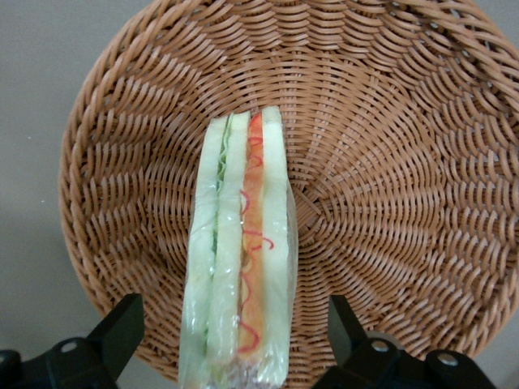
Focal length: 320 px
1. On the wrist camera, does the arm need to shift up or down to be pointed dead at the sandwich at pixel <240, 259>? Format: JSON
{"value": "up"}
